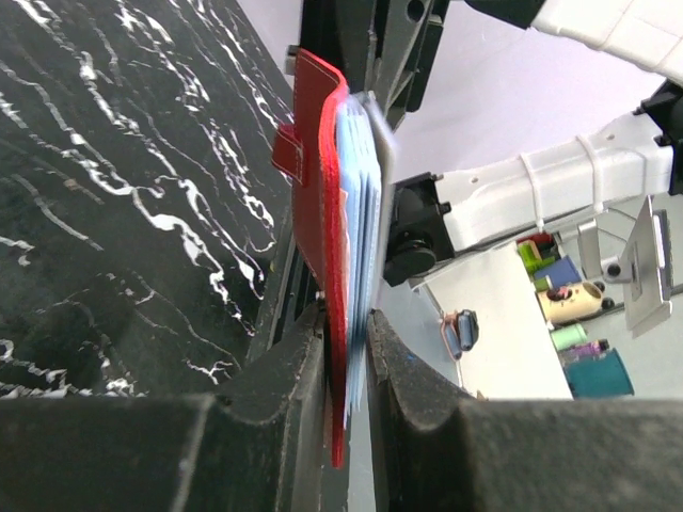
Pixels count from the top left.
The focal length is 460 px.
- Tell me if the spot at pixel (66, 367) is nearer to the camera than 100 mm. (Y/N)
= N
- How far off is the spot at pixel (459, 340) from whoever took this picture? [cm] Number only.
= 92.7
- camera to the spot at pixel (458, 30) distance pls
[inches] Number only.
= 23.7
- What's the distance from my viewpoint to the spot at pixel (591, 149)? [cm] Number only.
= 39.0
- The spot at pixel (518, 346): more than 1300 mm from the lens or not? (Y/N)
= Y
